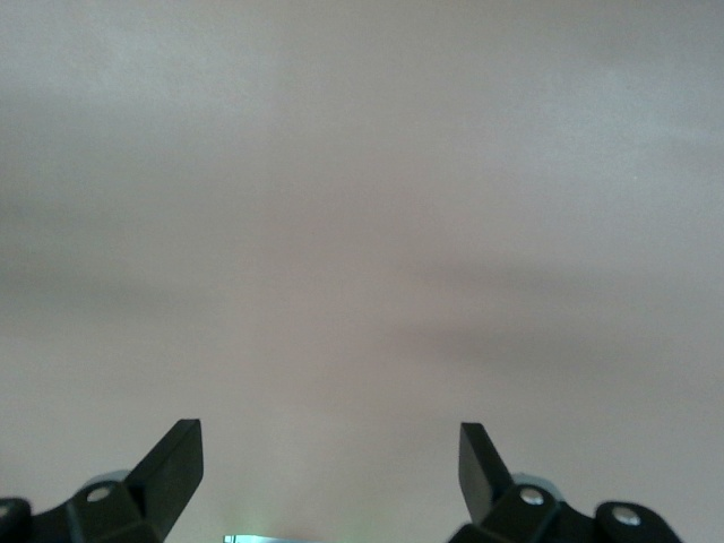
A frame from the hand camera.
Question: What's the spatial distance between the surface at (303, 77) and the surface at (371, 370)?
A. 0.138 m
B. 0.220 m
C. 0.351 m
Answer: C.

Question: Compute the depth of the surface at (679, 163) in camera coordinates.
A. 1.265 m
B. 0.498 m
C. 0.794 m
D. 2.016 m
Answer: B.

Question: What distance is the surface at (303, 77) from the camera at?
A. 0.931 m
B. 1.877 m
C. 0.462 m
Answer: C.

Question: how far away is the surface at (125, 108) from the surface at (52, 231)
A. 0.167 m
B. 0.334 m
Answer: A.

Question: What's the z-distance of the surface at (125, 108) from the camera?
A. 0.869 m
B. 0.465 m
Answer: B.

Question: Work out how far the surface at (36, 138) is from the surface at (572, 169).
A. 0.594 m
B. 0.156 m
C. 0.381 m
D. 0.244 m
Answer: A.

